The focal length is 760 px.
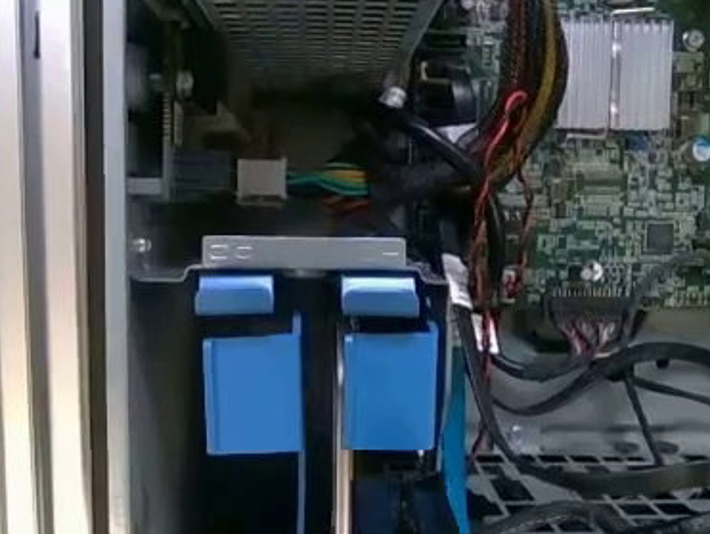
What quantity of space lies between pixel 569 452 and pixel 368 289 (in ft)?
0.599

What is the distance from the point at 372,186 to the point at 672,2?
151mm

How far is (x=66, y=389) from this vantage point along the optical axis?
31.2cm

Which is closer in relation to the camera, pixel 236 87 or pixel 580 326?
pixel 236 87

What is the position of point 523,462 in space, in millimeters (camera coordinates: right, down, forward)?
(66, 77, 300)

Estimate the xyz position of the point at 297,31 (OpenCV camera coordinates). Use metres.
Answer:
(-0.014, -0.058, 0.187)

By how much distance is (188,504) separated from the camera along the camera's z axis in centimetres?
22.7

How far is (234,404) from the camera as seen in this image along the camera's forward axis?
0.540 feet

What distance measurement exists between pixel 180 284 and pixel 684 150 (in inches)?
8.85

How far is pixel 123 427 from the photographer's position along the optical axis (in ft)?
0.492

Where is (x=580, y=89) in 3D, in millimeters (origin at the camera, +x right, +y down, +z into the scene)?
(87, -69, 295)

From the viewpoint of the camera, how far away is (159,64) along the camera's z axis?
0.172m

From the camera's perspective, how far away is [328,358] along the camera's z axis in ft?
0.577

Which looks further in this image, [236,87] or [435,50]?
[435,50]

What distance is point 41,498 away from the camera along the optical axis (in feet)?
1.030

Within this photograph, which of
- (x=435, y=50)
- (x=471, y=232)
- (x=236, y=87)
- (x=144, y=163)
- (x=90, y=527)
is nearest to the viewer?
(x=144, y=163)

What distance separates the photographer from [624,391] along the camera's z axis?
321 mm

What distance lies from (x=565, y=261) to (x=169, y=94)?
0.614 ft

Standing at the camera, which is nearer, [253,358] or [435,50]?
[253,358]

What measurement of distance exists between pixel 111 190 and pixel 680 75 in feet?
0.796

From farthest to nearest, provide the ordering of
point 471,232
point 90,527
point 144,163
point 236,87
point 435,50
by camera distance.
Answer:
point 90,527 → point 435,50 → point 471,232 → point 236,87 → point 144,163

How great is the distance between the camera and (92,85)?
0.149 m

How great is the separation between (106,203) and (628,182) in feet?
0.729
